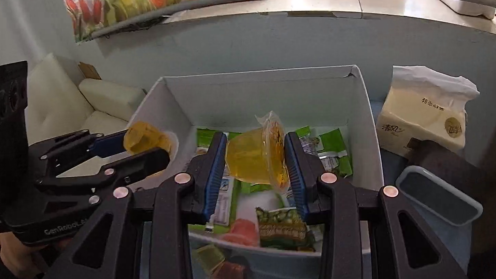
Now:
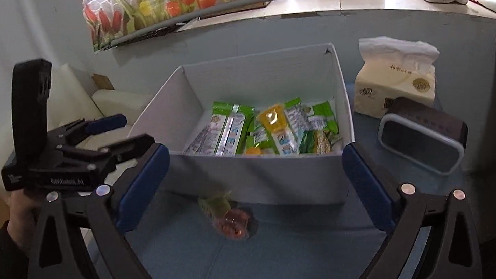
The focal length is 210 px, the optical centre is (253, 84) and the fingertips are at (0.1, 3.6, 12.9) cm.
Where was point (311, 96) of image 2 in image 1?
[321, 121]
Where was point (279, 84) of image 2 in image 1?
[284, 107]
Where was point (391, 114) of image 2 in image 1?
[418, 166]
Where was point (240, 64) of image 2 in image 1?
[237, 81]
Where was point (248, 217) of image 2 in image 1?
[243, 268]
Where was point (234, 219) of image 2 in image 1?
out of view
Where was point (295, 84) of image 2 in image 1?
[305, 106]
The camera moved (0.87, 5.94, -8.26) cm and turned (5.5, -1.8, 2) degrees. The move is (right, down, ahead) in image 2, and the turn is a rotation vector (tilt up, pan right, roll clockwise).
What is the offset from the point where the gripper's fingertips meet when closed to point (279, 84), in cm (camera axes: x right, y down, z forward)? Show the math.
Match in image 1: (284, 107)
Lens distortion: small
Corrected for the turn = (284, 107) rotated by (-5.5, 1.8, -2) degrees = (292, 127)
Disparity in y = 127 - 84 = 43 px
Pixels from centre = 127 - 84 = 43 px
Depth = (focal length * move down - pixels from centre * move ahead) / disparity = (210 * 5.94 - 43 * (-8.26)) / 43 = (1247.4 - (-355.18)) / 43 = 1602.58 / 43 = 37.3 cm
Right of the camera = (x - centre x) * depth / focal length = (279 - 253) * 37.3 / 210 = 4.6 cm
Down from the camera = (y - centre y) * depth / focal length = (84 - 84) * 37.3 / 210 = 0.0 cm
Offset = (right, down, depth) - fingertips = (4.6, 0.0, 37.3) - (0.1, 3.6, 12.9) = (4.5, -3.6, 24.4) cm
Between the fingers? no
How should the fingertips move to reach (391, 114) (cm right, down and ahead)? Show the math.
Match in image 1: (418, 166)
Lens distortion: too large to triangulate
Depth: about 23.2 cm
Right of the camera: about 18.2 cm
Down from the camera: about 4.0 cm
Offset = (right, down, depth) - fingertips = (18.2, 4.0, 23.2) - (0.1, 3.6, 12.9) = (18.1, 0.4, 10.3) cm
Between the fingers? no
